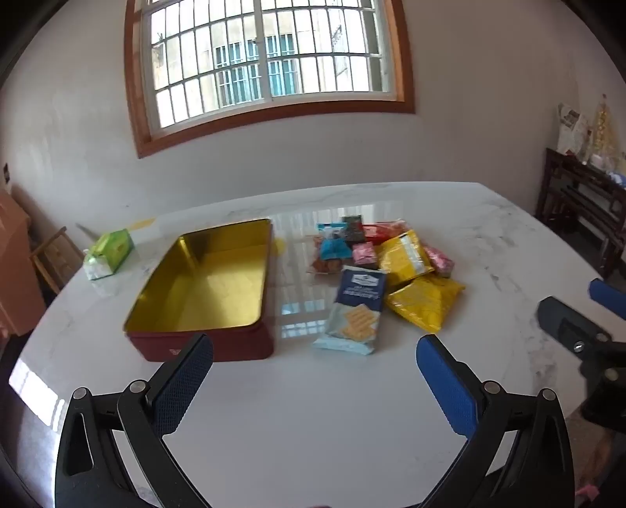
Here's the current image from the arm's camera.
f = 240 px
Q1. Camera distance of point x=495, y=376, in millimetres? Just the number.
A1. 170

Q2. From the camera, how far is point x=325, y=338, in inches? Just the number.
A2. 8.9

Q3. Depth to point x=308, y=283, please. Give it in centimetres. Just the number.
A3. 32.4

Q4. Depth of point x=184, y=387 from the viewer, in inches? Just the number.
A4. 2.9

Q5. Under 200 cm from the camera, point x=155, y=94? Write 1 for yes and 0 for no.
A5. 1

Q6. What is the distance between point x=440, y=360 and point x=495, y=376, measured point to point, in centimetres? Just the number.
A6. 17.4

